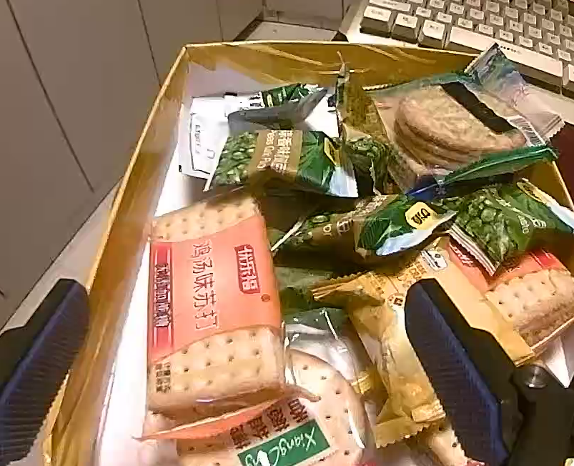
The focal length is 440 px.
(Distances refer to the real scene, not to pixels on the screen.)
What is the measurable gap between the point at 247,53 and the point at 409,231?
0.579 feet

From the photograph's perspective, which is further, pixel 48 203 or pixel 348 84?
pixel 48 203

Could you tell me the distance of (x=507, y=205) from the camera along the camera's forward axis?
0.187 metres

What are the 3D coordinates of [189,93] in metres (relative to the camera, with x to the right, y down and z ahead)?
(-0.067, -0.096, 0.287)

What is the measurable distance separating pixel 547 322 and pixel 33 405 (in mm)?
182

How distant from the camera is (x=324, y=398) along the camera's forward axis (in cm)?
15.8

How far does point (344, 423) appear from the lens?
0.498 ft

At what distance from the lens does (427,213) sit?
18.0 cm

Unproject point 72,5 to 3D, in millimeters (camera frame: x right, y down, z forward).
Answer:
(-465, -487, 780)

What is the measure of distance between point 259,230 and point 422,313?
98 millimetres

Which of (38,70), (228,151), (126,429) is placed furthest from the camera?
(38,70)

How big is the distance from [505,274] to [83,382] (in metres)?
0.181

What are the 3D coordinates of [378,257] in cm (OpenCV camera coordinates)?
(3.5, 1.0, 16.8)

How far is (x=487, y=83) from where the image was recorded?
0.809ft

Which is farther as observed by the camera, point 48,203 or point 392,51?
point 48,203

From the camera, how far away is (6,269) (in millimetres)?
861

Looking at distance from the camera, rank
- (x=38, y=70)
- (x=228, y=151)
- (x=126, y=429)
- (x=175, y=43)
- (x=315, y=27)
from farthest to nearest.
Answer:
(x=315, y=27)
(x=175, y=43)
(x=38, y=70)
(x=228, y=151)
(x=126, y=429)

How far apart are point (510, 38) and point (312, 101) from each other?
194mm

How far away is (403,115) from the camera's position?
211 millimetres

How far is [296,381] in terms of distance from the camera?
0.533ft

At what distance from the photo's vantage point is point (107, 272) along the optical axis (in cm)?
17.9

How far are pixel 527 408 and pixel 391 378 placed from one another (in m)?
0.078

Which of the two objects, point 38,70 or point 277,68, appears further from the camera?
point 38,70
